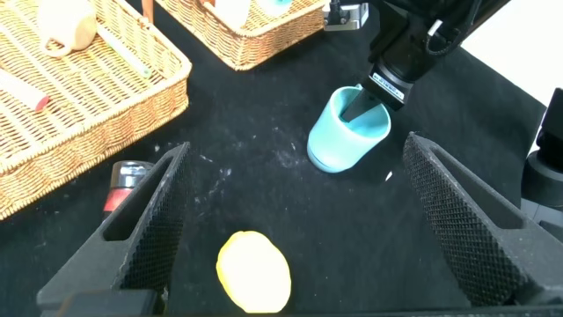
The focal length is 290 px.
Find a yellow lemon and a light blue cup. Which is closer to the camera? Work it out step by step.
Yellow lemon: at (253, 270), depth ~ 25.2 cm
Light blue cup: at (347, 132), depth ~ 31.6 cm
Compare the depths: 25.2 < 31.6
Answer: yellow lemon
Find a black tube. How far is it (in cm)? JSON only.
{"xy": [123, 176], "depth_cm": 26.8}
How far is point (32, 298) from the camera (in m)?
0.24
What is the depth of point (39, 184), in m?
0.27
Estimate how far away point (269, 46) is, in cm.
45.8
